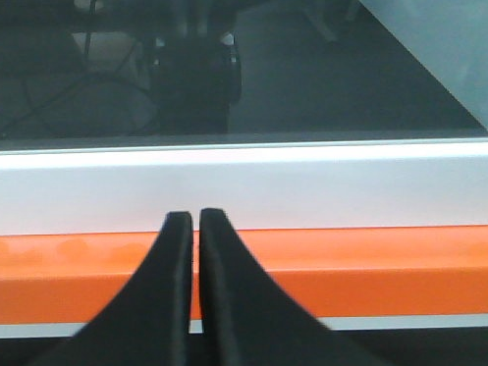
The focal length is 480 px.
Operator: Tell me how the hand must move, in its own frame, to be at the orange bar.
Robot: 7.9 centimeters right, then 4.1 centimeters down, then 4.3 centimeters forward.
